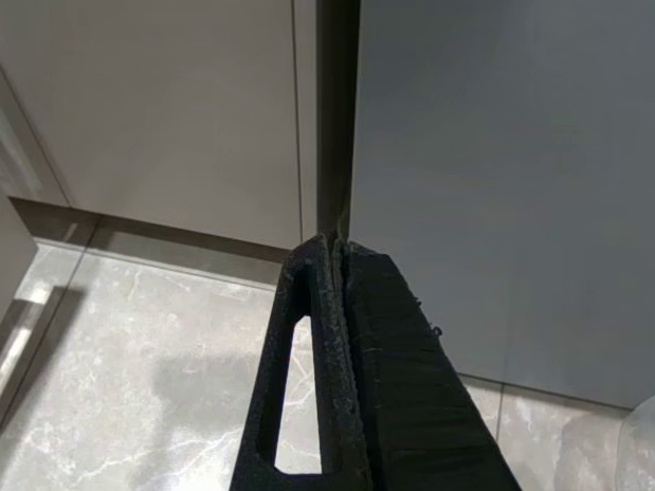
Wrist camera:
deeper of the spot at pixel (112,271) and the spot at pixel (33,164)	The spot at pixel (112,271).
range to the spot at pixel (96,473)	801 mm.
the spot at pixel (149,131) depth	721 mm.
3D dist the spot at pixel (214,477) to the spot at pixel (112,271)	340 mm.
